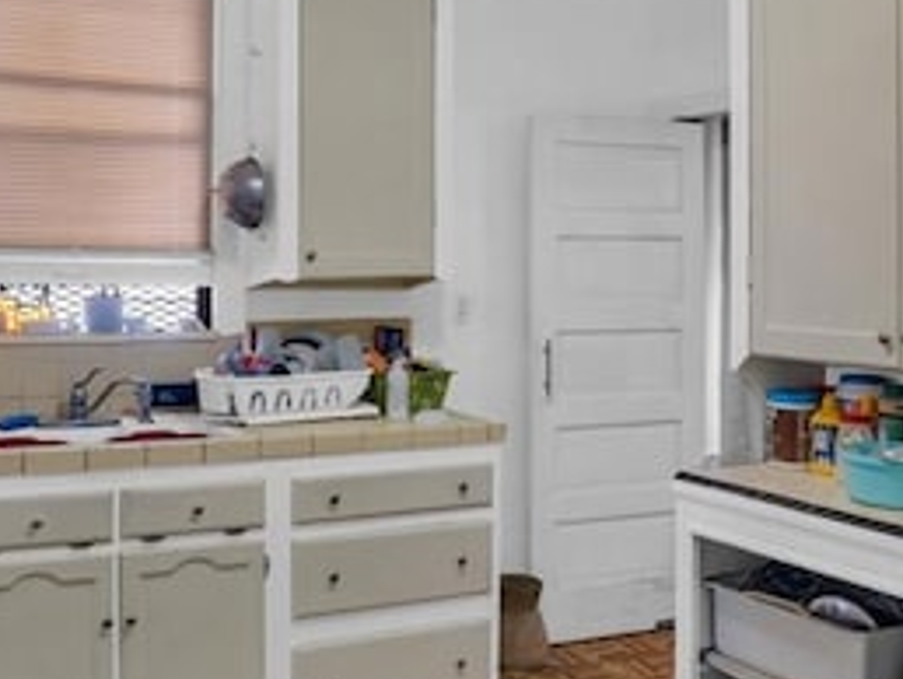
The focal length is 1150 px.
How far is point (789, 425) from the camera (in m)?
3.00
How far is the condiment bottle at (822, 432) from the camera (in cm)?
287.3
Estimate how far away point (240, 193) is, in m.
3.67
